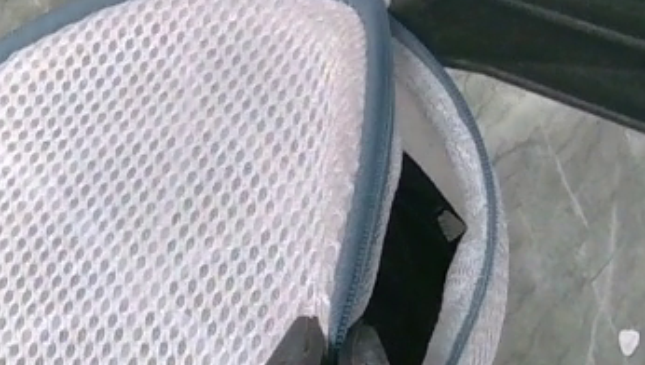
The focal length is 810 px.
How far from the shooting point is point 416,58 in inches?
7.74

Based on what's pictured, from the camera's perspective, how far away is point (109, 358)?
0.165m

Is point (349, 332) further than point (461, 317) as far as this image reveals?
No

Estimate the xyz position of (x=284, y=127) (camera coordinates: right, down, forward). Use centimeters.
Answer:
(-0.8, -1.2, 17.8)

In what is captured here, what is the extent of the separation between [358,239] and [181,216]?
0.044m

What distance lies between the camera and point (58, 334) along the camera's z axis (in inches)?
6.68

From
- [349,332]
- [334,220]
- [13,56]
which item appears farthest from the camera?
[13,56]

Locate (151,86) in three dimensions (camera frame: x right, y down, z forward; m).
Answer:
(-0.039, -0.022, 0.192)

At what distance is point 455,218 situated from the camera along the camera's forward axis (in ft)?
0.614

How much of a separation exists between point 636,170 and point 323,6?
18.9 cm

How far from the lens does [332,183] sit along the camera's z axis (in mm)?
165

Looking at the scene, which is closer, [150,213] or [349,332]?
[349,332]

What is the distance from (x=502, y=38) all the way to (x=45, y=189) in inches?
4.34

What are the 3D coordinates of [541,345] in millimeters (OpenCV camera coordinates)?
(88, 65, 314)

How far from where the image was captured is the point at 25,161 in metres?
0.189

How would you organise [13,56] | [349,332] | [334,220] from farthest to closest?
[13,56]
[334,220]
[349,332]

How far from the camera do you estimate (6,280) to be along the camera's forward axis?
0.583 ft

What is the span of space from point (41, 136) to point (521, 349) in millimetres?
204

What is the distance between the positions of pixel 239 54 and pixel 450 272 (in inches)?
2.77

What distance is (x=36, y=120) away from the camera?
0.639 ft

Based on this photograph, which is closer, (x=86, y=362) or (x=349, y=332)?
(x=349, y=332)

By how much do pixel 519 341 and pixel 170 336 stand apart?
0.617ft

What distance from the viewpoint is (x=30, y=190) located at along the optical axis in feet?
0.609
